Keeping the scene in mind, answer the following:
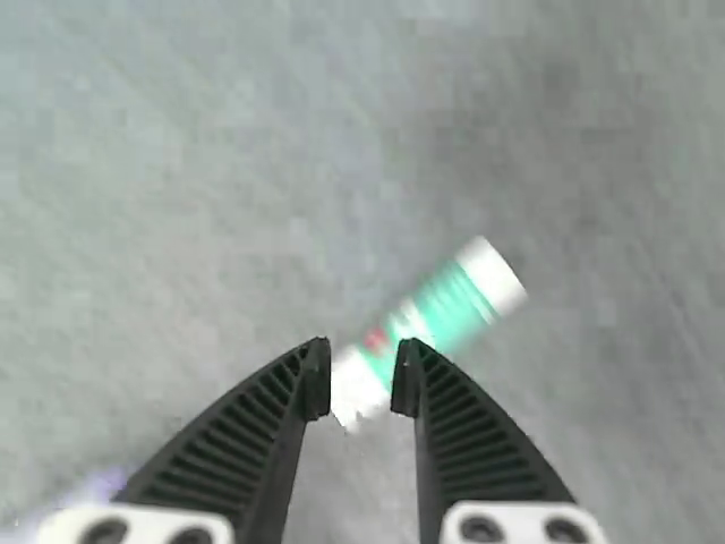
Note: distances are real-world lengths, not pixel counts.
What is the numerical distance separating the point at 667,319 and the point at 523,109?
92mm

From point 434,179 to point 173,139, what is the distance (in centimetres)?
10.9

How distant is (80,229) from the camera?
222 mm

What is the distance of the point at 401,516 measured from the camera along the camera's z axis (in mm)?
200

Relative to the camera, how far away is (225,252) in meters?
0.211

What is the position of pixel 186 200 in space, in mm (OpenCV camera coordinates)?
(-78, -30, 213)

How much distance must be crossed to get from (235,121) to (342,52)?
5.1 centimetres

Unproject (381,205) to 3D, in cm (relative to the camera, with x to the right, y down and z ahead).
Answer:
(0.3, -2.6, 20.0)

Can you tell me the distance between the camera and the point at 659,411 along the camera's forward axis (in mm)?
185

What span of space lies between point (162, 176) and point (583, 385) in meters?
0.187

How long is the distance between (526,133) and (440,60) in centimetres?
4.3

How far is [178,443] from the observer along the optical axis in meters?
0.085

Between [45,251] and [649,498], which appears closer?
[649,498]

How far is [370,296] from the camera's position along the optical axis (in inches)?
7.95

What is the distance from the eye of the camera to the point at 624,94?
18.5 centimetres

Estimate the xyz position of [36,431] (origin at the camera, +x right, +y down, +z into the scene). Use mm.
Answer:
(-149, 70, 227)

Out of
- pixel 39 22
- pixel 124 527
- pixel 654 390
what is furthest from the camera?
pixel 39 22

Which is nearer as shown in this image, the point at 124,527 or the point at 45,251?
the point at 124,527

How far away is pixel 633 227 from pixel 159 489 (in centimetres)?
17.4

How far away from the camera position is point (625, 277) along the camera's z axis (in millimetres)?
187

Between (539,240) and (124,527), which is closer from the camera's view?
(124,527)

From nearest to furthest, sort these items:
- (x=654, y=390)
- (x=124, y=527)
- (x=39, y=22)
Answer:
(x=124, y=527) < (x=654, y=390) < (x=39, y=22)

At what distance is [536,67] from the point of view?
0.189 m
